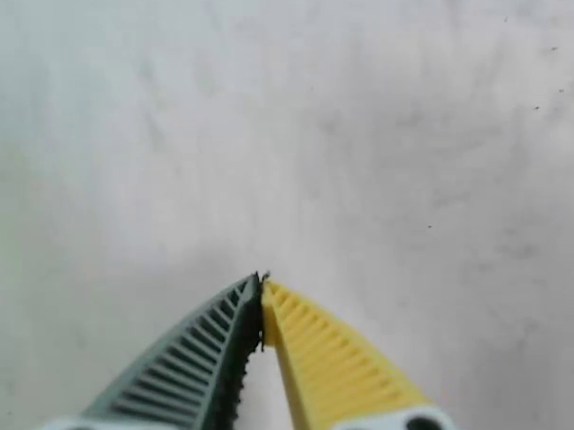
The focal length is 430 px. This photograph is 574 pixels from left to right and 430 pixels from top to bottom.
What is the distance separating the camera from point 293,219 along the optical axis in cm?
15.0

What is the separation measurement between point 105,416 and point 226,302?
42mm

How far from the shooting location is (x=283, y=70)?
0.163 m

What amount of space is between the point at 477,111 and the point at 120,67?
136mm

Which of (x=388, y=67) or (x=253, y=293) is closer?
(x=253, y=293)

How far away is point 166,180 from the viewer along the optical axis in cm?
15.7

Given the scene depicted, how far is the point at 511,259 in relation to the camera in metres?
0.142

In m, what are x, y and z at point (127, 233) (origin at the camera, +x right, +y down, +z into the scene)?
(-0.057, 0.007, 0.154)

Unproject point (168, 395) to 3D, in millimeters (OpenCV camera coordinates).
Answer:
(-23, 36, 85)

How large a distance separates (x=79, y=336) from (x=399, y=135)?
0.431 ft

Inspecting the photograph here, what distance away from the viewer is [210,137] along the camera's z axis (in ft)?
0.524

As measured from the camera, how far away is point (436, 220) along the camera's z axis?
0.481ft

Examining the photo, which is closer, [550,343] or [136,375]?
[136,375]

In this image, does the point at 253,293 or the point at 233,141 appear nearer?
the point at 253,293

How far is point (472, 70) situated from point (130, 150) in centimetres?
12.9

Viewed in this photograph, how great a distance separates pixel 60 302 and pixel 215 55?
0.107 m

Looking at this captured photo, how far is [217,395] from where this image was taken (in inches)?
3.44

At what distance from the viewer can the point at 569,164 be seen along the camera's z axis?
0.147 metres

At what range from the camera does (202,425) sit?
78mm

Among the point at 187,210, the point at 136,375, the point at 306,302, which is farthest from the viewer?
the point at 187,210

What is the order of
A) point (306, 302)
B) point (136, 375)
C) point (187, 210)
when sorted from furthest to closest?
point (187, 210)
point (306, 302)
point (136, 375)

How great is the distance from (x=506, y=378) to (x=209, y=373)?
0.317ft

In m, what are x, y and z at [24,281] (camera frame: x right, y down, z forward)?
(-0.093, 0.023, 0.153)
